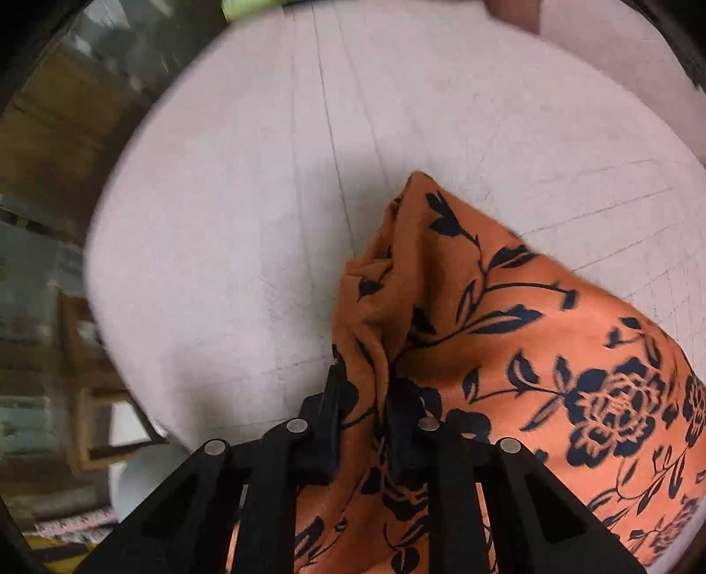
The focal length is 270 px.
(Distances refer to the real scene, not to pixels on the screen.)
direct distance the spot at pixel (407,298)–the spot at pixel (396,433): 0.048 m
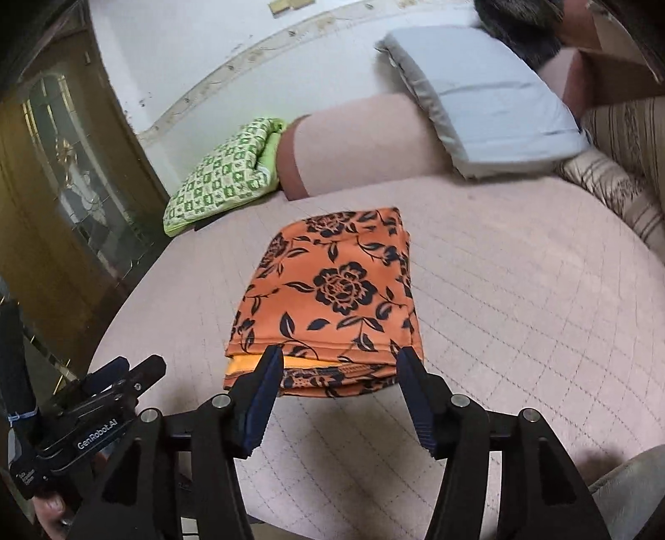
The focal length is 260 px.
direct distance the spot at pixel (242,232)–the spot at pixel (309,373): 0.515 m
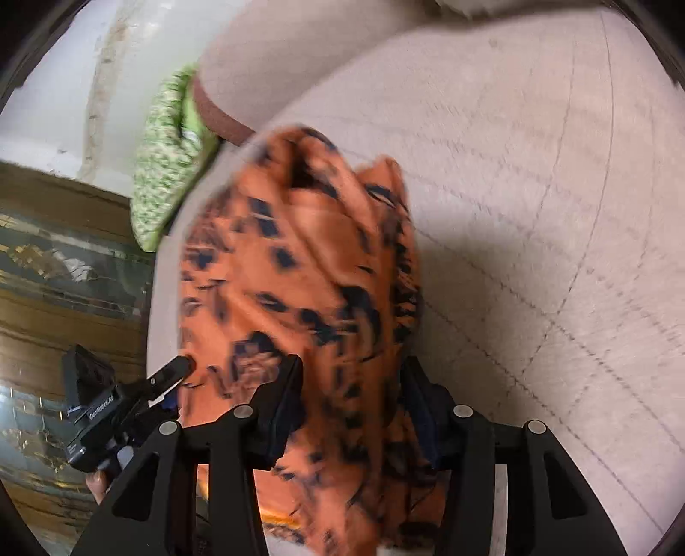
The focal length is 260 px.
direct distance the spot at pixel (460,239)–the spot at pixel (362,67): 0.301 m
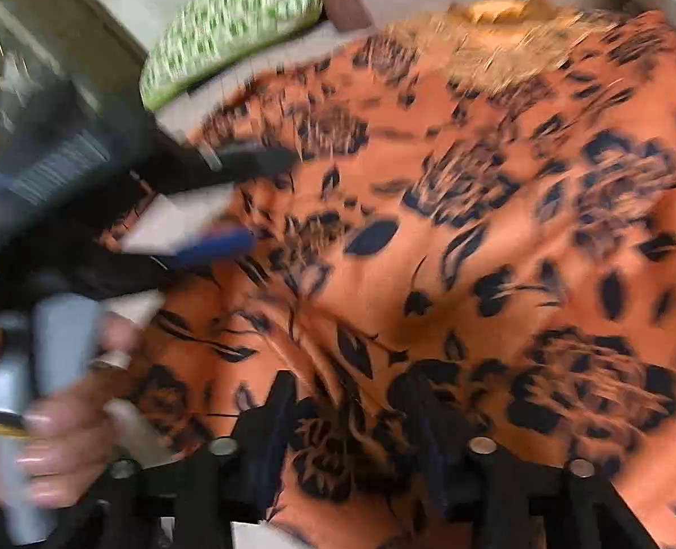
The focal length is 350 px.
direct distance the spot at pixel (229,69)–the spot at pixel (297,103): 0.430 m
